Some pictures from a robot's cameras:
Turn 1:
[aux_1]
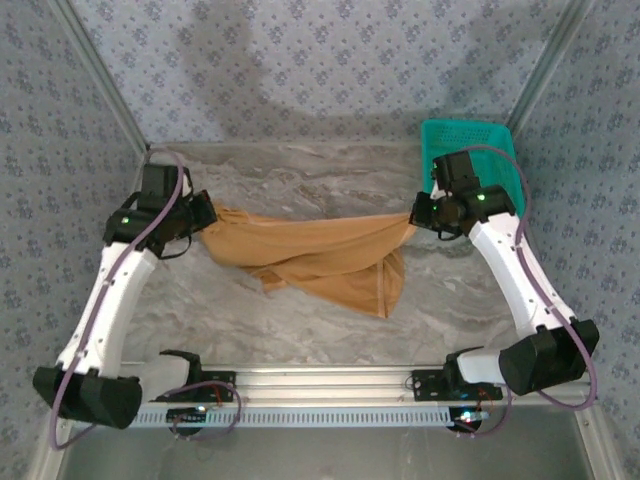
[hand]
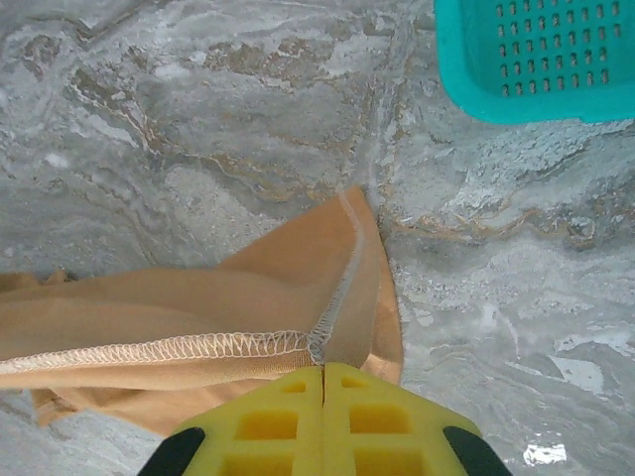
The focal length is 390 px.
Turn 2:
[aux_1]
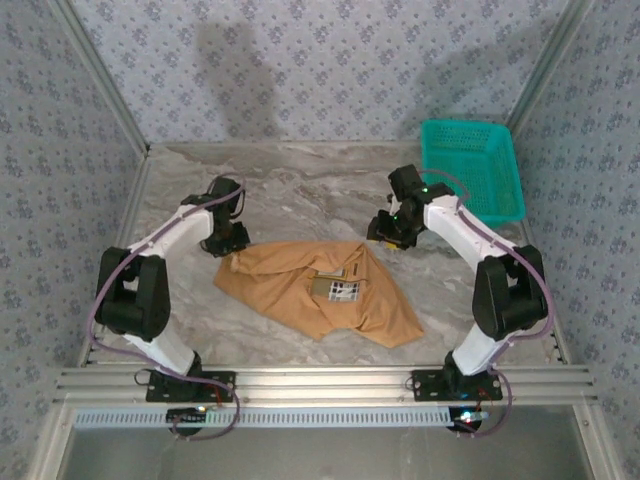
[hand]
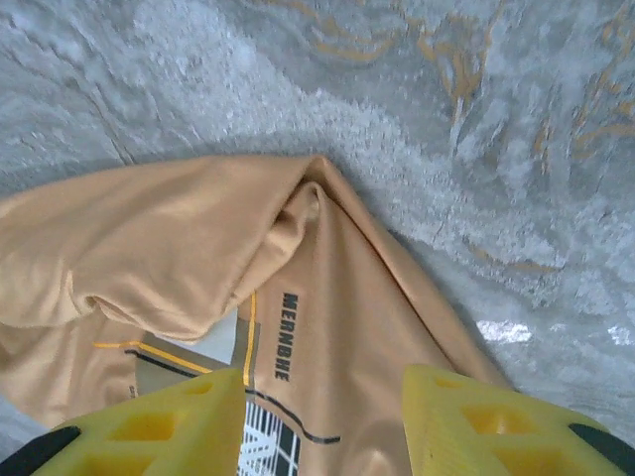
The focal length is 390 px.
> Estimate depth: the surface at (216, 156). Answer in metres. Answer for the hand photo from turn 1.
around 0.348 m
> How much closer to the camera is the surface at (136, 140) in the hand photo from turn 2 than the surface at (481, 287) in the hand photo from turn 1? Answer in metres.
0.072 m
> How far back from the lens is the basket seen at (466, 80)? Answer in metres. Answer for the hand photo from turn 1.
around 0.192 m
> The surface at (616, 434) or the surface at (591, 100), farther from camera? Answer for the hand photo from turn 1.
the surface at (616, 434)
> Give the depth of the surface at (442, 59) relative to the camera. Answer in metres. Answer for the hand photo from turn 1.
around 0.195 m
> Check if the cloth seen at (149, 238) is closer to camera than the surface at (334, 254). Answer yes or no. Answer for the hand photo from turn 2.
no
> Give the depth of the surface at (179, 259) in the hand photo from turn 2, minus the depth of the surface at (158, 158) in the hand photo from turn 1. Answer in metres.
-0.160 m
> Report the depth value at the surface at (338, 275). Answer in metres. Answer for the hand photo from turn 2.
around 0.170 m
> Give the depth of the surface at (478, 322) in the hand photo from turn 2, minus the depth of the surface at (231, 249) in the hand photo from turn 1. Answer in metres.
-0.166 m
